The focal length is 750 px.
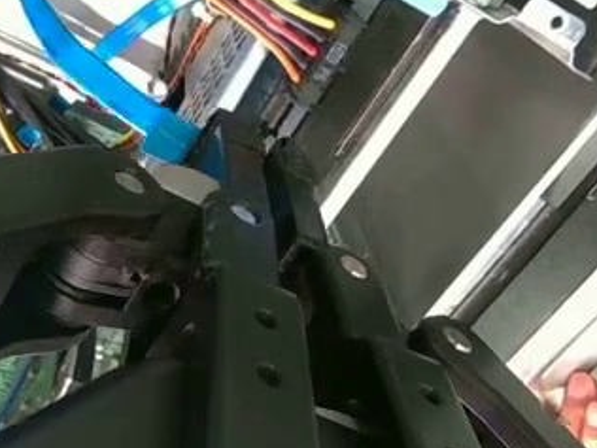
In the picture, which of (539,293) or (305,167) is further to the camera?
(539,293)

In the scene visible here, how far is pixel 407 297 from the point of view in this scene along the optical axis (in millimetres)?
275

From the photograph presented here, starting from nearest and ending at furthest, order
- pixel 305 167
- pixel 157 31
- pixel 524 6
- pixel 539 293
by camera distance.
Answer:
pixel 305 167 → pixel 524 6 → pixel 539 293 → pixel 157 31

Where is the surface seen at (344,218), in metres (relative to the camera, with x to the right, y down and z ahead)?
(0.020, -0.003, 0.339)

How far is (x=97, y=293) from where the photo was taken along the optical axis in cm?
11.1

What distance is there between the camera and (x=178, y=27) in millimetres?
280

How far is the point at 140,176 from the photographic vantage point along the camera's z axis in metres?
0.119

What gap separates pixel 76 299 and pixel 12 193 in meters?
0.022

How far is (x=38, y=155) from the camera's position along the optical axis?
105mm

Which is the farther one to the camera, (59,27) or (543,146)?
(543,146)

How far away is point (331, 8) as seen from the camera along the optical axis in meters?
0.181

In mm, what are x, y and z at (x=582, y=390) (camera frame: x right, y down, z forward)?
(169, 99, 474)

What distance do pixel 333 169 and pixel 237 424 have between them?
13.8 centimetres

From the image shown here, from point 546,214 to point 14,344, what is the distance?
147mm

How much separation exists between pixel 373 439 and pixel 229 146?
7.0cm

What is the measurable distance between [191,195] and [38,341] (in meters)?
0.039

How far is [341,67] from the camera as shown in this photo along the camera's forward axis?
186mm

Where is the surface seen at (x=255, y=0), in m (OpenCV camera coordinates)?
(-0.010, -0.053, 0.177)

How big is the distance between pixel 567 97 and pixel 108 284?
6.08 inches

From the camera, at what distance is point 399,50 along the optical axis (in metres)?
0.191

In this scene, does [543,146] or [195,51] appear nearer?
[543,146]

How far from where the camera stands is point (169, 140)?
159 mm

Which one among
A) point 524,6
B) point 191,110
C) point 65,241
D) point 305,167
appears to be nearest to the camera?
point 65,241
